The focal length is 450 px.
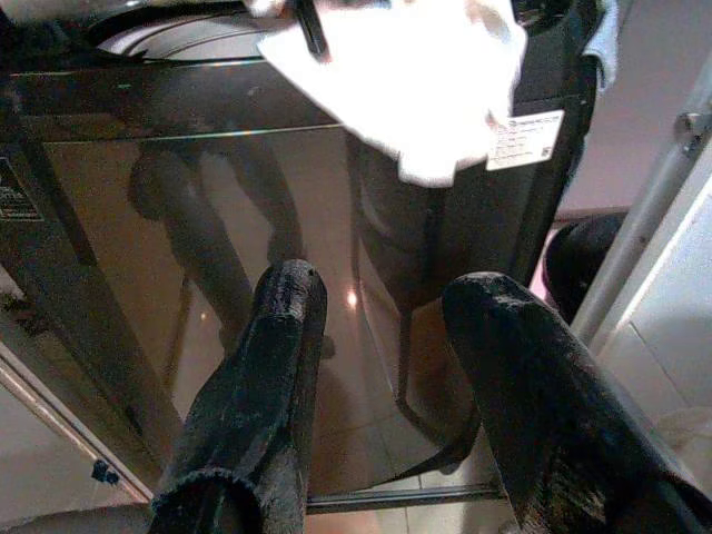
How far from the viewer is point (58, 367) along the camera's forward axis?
20.82 inches

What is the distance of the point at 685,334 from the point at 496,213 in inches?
7.11

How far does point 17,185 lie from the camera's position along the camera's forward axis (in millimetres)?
356

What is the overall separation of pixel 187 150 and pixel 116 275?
15.8cm

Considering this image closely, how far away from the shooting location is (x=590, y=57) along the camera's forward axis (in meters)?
0.334

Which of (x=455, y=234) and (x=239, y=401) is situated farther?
(x=455, y=234)

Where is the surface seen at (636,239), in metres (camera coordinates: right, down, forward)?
(0.249, -0.019, 0.387)

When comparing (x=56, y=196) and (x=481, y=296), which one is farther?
(x=56, y=196)

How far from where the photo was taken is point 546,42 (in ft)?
1.066

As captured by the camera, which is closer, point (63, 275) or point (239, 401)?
point (239, 401)

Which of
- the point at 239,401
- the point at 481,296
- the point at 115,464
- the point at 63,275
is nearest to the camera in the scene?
the point at 239,401

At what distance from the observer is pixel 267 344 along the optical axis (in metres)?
0.067

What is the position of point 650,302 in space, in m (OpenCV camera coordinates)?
(0.265, 0.036, 0.393)

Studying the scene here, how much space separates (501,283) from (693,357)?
0.370 metres

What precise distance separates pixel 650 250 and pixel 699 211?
50 mm

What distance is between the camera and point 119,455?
0.644 meters

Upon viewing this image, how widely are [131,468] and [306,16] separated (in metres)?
0.678

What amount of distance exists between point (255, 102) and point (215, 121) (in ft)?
0.109

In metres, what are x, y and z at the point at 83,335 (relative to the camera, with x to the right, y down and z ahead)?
(-0.281, 0.078, 0.471)

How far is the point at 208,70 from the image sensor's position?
30.6 cm

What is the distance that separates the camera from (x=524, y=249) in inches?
18.19

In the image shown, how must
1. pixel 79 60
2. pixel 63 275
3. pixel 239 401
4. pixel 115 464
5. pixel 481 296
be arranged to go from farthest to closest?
pixel 115 464
pixel 63 275
pixel 79 60
pixel 481 296
pixel 239 401

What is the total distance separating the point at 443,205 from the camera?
39.1 cm
